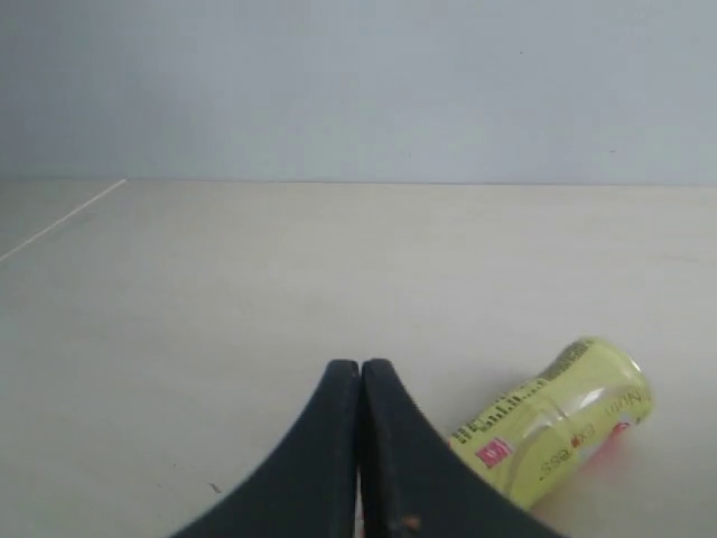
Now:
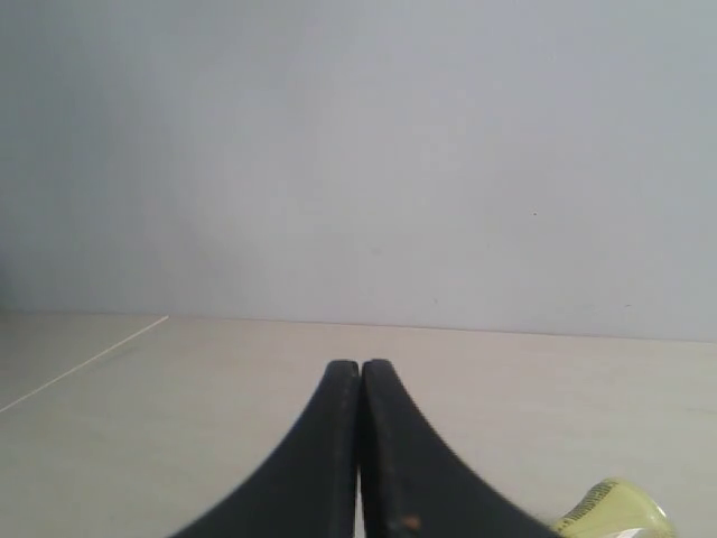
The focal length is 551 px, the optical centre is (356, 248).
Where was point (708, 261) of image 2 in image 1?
[701, 98]
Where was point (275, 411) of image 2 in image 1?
[244, 277]
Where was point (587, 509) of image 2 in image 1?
[562, 369]
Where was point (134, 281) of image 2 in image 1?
[82, 144]
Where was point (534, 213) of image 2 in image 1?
[517, 50]
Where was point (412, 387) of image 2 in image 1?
[385, 246]
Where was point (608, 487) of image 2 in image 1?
[585, 346]
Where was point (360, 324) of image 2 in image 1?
[329, 181]
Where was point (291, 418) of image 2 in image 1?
[262, 283]
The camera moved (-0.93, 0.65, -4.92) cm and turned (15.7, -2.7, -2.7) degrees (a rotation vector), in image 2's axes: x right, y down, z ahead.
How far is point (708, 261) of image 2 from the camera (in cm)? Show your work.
Match in image 1: (701, 98)
Lens distortion: small
Without the rotation = (701, 98) rotated by (-15.7, 2.7, 2.7) degrees = (730, 267)
Parallax in x = 730 - 708 = 22 px
Pixels from centre = 730 - 356 = 374 px
Depth = (focal length * move right - pixels from centre * move ahead) / parallax = (551 * (-0.93) - 374 * (-4.92)) / 22 = (-512.43 - (-1840.08)) / 22 = 1327.65 / 22 = 60.3 cm
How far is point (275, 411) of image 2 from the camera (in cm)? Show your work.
Match in image 1: (244, 277)
Lens distortion: small
Without the rotation = (244, 277) rotated by (-15.7, 2.7, 2.7) degrees = (261, 429)
Parallax in y = 429 - 411 = 18 px
Pixels from centre = 429 - 248 = 181 px
Depth = (focal length * move down - pixels from centre * move ahead) / parallax = (551 * 0.65 - 181 * (-4.92)) / 18 = (358.15 - (-890.52)) / 18 = 1248.67 / 18 = 69.4 cm
